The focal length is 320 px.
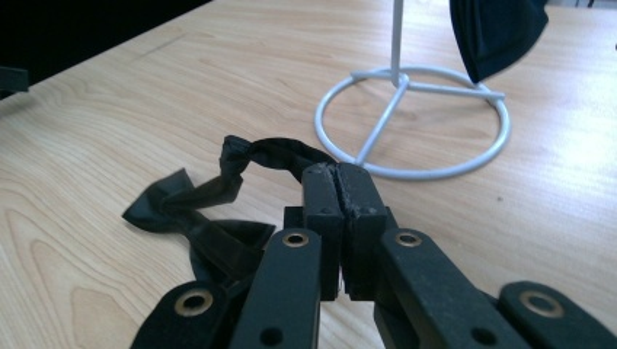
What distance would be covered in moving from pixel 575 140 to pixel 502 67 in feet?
0.410

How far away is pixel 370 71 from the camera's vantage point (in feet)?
0.901

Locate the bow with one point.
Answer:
[197,199]

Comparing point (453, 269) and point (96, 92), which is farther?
point (96, 92)

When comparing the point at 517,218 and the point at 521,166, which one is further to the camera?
the point at 521,166

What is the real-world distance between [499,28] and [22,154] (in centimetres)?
35.4

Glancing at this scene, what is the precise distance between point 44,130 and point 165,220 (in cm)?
20.9

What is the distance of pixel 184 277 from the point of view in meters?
0.167

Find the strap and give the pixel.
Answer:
(281, 153)

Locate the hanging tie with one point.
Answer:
(494, 34)

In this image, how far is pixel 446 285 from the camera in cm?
5.7

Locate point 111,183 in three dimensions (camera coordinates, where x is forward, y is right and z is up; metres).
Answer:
(0.228, -0.143, -0.007)

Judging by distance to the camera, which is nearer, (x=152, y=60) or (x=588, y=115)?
(x=588, y=115)

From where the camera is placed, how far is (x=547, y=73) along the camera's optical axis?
25.1cm

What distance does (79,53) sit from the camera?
0.860 meters

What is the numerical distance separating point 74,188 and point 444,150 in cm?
26.3

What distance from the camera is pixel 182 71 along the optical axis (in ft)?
1.125

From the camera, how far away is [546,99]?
229 millimetres

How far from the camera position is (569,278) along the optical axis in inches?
5.53

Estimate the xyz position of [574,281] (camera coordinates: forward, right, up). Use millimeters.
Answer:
(140, 118, -48)
